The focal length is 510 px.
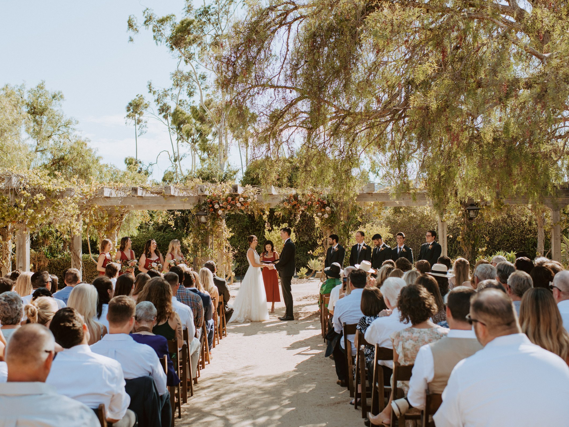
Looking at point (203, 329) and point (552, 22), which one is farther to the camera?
point (203, 329)

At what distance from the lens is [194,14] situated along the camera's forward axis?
65.4 feet

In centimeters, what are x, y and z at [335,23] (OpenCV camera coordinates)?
(50, -188, 510)

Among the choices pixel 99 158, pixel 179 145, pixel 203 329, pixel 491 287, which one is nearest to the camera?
pixel 491 287

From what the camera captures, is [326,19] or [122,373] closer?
[122,373]

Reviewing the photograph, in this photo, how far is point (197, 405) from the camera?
13.8ft

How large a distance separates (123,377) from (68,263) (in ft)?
46.6

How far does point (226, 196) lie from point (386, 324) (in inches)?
296

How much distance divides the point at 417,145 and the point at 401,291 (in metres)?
2.42

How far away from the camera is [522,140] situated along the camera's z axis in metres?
4.37

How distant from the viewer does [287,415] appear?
12.8ft

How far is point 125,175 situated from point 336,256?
56.7ft

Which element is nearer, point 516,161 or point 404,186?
point 516,161

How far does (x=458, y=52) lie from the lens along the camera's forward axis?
4830 mm

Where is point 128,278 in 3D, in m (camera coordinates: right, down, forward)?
(-1.32, 0.54, 4.27)

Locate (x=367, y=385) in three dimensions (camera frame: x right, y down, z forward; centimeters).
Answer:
(69, 144, 430)

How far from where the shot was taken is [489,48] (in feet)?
15.2

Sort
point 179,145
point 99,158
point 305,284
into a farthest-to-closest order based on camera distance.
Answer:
1. point 179,145
2. point 99,158
3. point 305,284

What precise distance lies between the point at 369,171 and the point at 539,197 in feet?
6.49

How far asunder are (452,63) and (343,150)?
1.52 meters

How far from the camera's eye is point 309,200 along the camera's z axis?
33.2 ft

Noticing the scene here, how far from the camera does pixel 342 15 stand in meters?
5.09

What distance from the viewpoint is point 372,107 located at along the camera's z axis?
18.2ft
